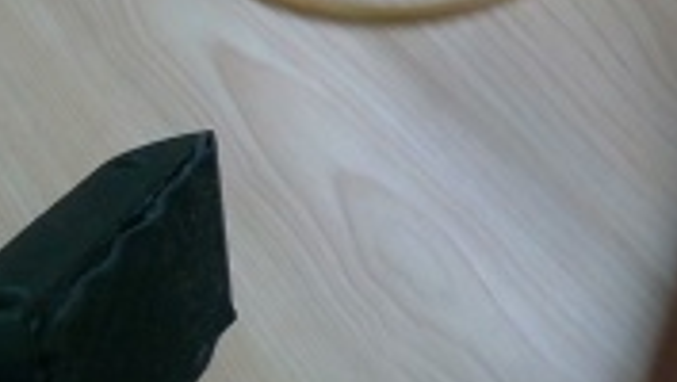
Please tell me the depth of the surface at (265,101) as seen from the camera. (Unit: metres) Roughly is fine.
around 0.26 metres
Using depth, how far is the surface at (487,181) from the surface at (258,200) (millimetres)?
around 65 millimetres
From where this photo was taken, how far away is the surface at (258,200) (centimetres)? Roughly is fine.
around 24 centimetres
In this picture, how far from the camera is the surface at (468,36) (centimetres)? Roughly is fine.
around 26 centimetres
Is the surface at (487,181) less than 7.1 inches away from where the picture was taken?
no
